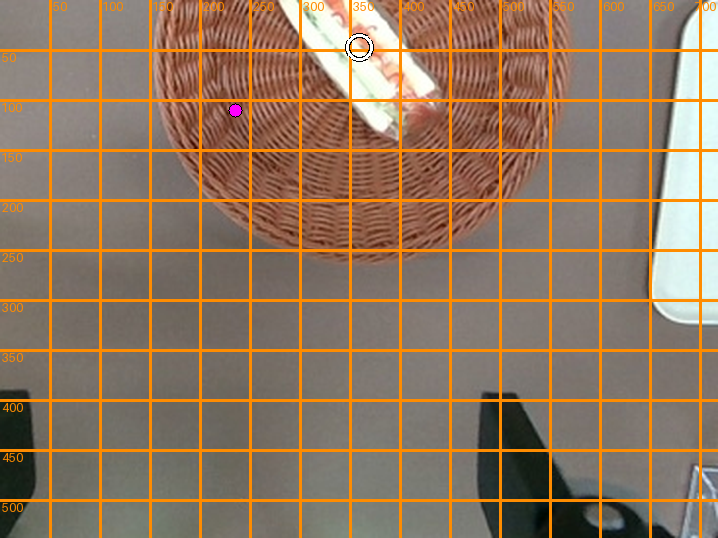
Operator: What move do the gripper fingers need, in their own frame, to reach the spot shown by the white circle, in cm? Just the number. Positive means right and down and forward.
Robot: 4.0, -7.0, 34.1
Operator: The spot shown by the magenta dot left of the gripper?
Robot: yes
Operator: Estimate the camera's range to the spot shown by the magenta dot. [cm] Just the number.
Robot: 59.3
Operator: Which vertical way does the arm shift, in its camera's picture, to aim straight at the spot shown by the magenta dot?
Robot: up
